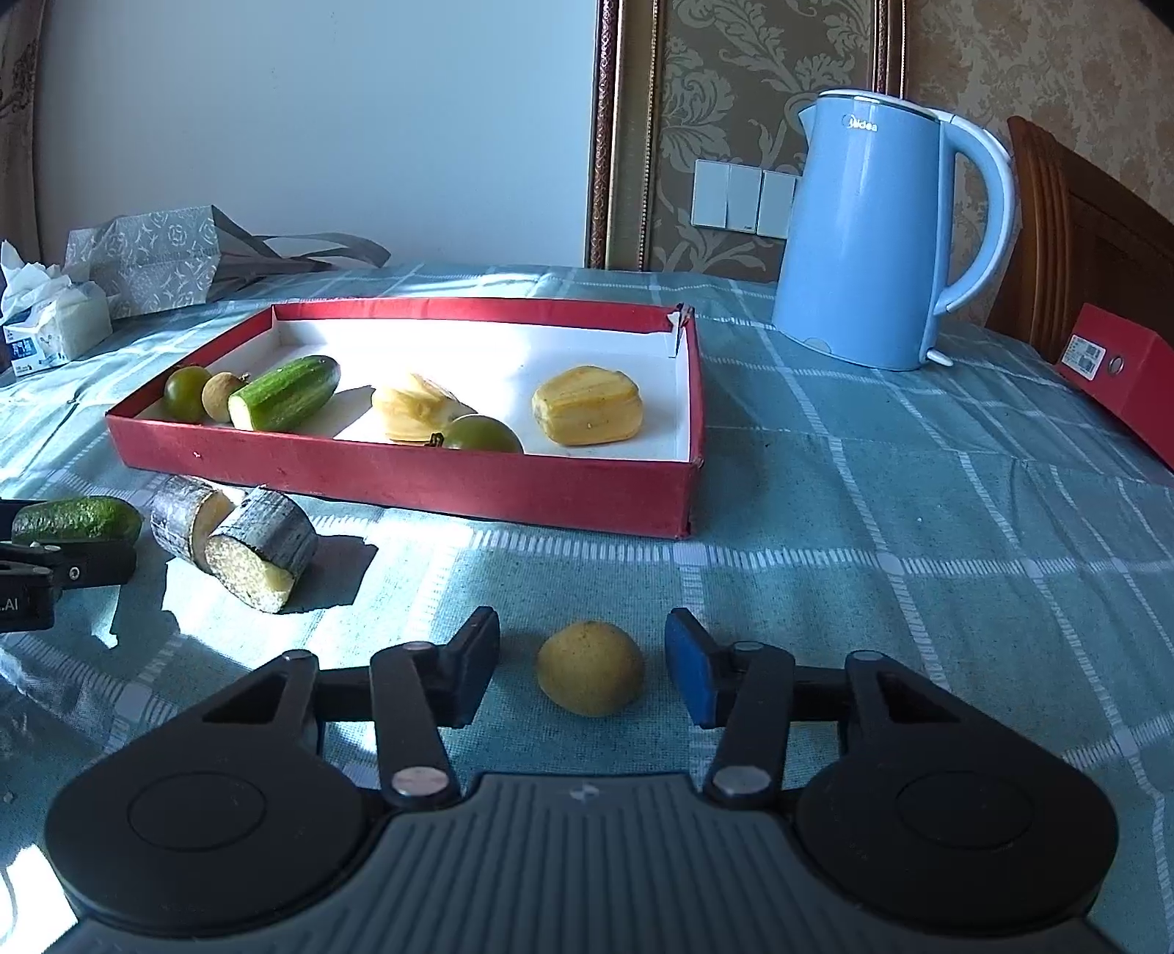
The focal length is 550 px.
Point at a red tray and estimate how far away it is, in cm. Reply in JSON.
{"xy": [514, 489], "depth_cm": 20.3}
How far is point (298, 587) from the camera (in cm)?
17.9
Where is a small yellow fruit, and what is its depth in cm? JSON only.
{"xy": [591, 666], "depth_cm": 13.9}
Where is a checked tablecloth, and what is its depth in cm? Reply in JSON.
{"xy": [918, 588], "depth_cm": 19.2}
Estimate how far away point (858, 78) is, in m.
0.503
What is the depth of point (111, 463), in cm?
23.8
